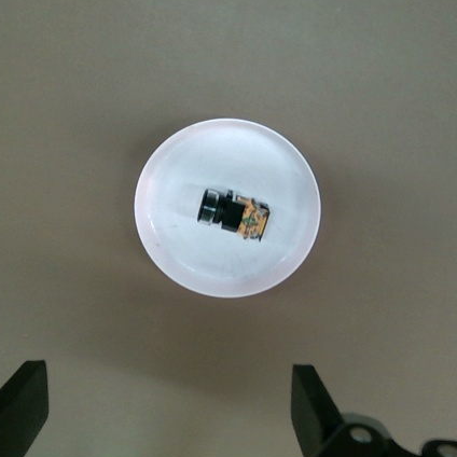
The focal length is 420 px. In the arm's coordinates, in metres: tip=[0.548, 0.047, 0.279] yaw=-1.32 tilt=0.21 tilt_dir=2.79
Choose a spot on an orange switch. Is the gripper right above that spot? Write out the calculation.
Orange switch: pixel (233, 210)
Where the gripper would land: (217, 211)
Error right in the image ≈ 0.016 m
Error up in the image ≈ 0.002 m
Image right, in the arm's axes = (cos(yaw), sin(yaw)) = (cos(-1.32), sin(-1.32)) = (0.248, -0.969)
Image up, in the arm's axes = (-sin(yaw), cos(yaw)) = (0.969, 0.248)
Move = error right × image right + error up × image up = 0.016 × (0.248, -0.969) + 0.002 × (0.969, 0.248) = (0.006, -0.015) m
Target = tip + move = (0.548, 0.047) + (0.006, -0.015) = (0.554, 0.032) m
Length of the move = √(0.006² + (-0.015)²) = 0.016 m
Lined up (within 0.02 m)? 0.016 < 0.02, so yes
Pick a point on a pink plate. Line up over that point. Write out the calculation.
Pink plate: pixel (176, 244)
Where the gripper would land: (217, 211)
Error right in the image ≈ -0.046 m
Error up in the image ≈ -0.044 m
Image right, in the arm's axes = (cos(yaw), sin(yaw)) = (cos(-1.32), sin(-1.32)) = (0.248, -0.969)
Image up, in the arm's axes = (-sin(yaw), cos(yaw)) = (0.969, 0.248)
Move = error right × image right + error up × image up = -0.046 × (0.248, -0.969) + (-0.044) × (0.969, 0.248) = (-0.054, 0.034) m
Target = tip + move = (0.548, 0.047) + (-0.054, 0.034) = (0.494, 0.081) m
Length of the move = √((-0.054)² + 0.034²) = 0.064 m
Lined up before the move (within 0.02 m)? 0.064 ≥ 0.02, so no
